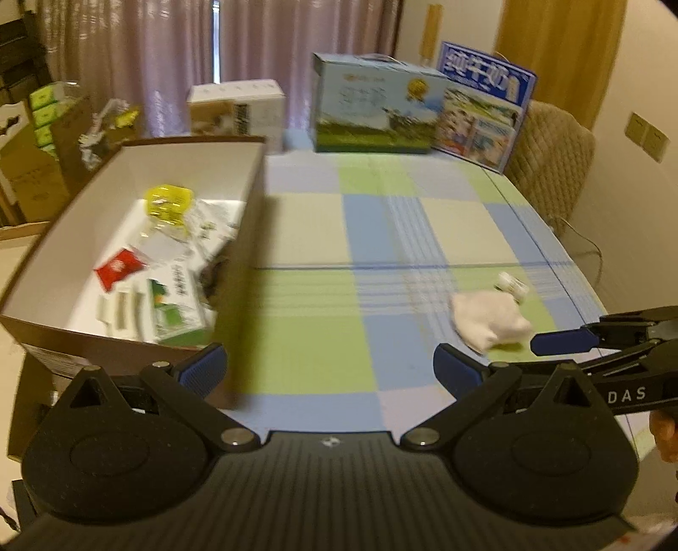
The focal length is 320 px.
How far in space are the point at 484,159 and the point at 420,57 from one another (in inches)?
24.24

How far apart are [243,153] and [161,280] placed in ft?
0.729

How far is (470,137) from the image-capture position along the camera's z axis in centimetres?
67.3

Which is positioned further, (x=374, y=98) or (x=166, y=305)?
(x=374, y=98)

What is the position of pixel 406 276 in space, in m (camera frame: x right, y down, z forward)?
(0.100, 0.012, 0.423)

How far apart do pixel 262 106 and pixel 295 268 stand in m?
0.336

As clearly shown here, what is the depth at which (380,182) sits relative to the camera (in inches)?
23.02

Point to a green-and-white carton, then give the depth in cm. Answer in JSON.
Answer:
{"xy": [176, 303], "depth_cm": 30.9}

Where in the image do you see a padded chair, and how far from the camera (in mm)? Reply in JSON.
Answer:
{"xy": [551, 157], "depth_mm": 766}

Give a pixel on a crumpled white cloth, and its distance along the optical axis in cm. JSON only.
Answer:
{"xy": [487, 320], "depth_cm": 33.7}

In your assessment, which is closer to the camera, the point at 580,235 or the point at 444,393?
the point at 444,393

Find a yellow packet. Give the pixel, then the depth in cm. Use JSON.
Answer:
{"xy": [167, 205], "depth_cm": 42.9}

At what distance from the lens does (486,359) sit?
33.8 centimetres

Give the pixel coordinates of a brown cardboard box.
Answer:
(250, 237)

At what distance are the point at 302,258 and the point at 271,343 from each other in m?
0.136

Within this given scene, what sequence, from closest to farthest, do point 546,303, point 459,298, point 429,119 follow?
point 459,298, point 546,303, point 429,119

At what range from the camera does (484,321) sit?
0.338m

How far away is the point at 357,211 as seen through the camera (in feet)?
1.681

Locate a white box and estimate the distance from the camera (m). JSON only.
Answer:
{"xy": [237, 112], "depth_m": 0.521}

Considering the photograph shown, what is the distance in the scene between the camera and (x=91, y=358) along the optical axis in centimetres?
19.4

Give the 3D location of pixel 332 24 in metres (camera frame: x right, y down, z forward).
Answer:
(-0.005, -1.127, 1.146)

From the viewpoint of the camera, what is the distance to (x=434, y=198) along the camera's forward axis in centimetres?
57.1

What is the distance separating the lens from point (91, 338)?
17.4cm
